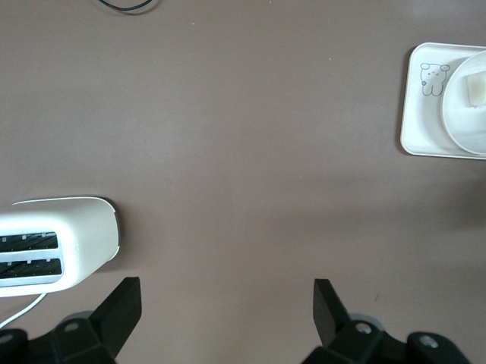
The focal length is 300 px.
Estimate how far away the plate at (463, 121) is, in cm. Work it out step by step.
Physical size ~ 17.3 cm
Edges: (463, 62), (463, 149)
Apparent size = 149 - 62 = 87 px
Distance from the camera = focal length * physical size / apparent size = 300 * 17.3 / 87 = 59.7 cm
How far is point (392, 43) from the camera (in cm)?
58.5
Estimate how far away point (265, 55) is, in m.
0.58
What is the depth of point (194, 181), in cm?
59.8
